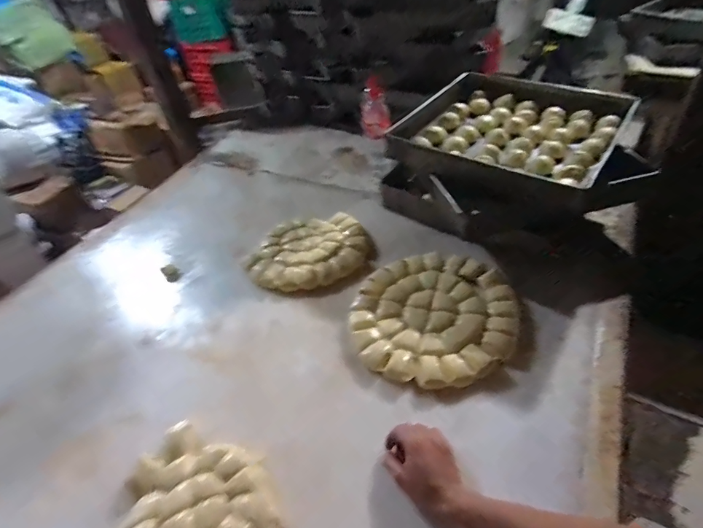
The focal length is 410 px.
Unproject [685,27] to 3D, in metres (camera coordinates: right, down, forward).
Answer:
(0.963, -0.681, 1.178)

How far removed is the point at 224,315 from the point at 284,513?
396 mm

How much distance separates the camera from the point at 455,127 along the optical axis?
96.3 centimetres

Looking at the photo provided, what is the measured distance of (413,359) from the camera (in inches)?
26.91

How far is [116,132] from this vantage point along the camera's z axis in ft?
7.866

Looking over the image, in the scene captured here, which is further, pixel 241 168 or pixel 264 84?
pixel 264 84

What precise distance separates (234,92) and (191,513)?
2.206m

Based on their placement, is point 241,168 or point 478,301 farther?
point 241,168

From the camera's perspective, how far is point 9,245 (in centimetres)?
215.7

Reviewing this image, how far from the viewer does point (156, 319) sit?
875mm

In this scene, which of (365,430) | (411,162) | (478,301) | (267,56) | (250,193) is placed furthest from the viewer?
(267,56)

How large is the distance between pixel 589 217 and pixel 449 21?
0.677m

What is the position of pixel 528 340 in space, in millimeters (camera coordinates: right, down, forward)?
(297, 129, 687)

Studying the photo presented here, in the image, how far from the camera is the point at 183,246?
1.046 m

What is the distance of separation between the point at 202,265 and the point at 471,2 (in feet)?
3.191

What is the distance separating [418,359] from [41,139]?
2.546 meters

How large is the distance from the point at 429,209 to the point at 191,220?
25.33 inches

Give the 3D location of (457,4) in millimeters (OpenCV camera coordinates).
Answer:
(285, -702, 1106)

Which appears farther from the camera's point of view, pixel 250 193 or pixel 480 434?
pixel 250 193

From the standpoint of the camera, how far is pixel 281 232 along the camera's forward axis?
955 mm

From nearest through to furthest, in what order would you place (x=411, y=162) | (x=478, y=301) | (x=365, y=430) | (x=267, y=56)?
(x=365, y=430) → (x=478, y=301) → (x=411, y=162) → (x=267, y=56)

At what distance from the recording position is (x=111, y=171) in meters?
2.526

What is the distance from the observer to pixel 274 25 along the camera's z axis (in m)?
1.862
